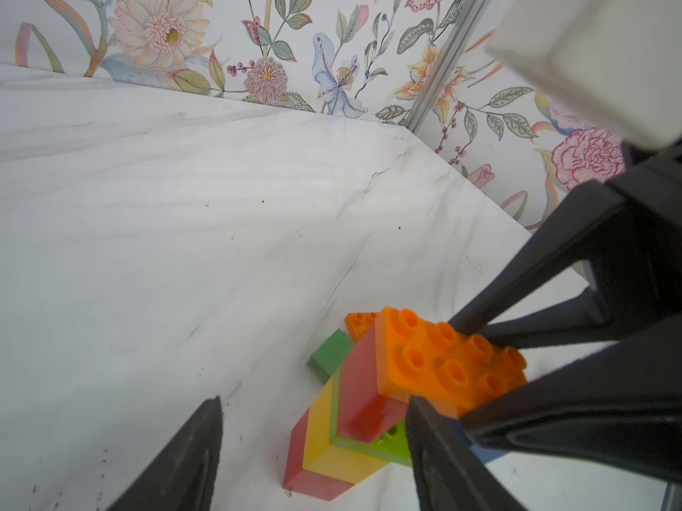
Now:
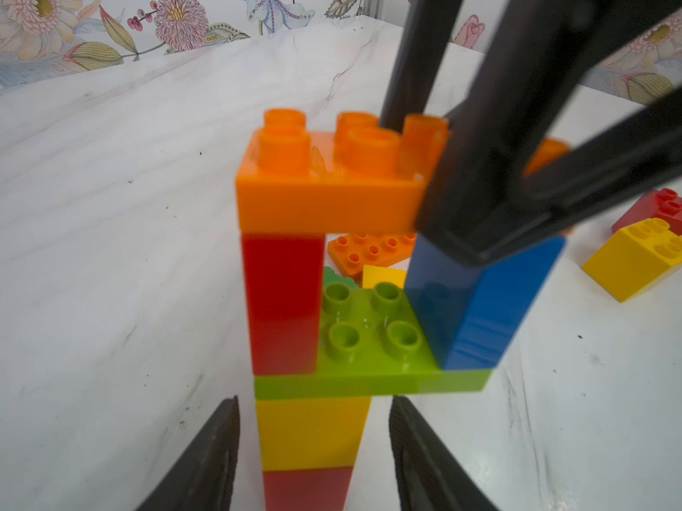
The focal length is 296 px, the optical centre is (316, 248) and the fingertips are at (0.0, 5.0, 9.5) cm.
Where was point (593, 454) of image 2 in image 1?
out of view
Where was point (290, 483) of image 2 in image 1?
[312, 478]
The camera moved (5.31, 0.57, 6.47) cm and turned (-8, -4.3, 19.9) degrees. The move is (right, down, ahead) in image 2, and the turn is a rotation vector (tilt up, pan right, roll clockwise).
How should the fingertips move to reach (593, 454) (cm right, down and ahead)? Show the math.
In image 1: out of view, so can't triangulate
Estimated depth ≈ 14.5 cm
Right of the camera ≈ 13.6 cm
Down from the camera ≈ 9.5 cm
Offset = (right, down, depth) - fingertips = (13.6, 9.5, 14.5) - (0.0, 5.0, 9.5) = (13.6, 4.5, 5.0) cm
Would the fingertips close on that exact spot? no
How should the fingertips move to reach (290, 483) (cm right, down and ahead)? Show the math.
In image 1: (312, 478)
Lens distortion: small
Corrected for the turn = (312, 478) rotated by (8, 4.3, -19.9) degrees = (399, 406)
Parallax in x = 399 - 290 = 109 px
Pixels from centre = 399 - 316 = 83 px
Depth = (focal length · move right - pixels from centre · move ahead) / parallax = (296 · 5.31 - 83 · 6.47) / 109 = (1571.76 - 537.01) / 109 = 1034.75 / 109 = 9.5 cm
Right of the camera ≈ -0.8 cm
Down from the camera ≈ 7.1 cm
Offset = (right, down, depth) - fingertips = (-0.8, 7.1, 9.5) - (0.0, 5.0, 9.5) = (-0.8, 2.1, 0.0) cm
Would the fingertips close on that exact spot? maybe
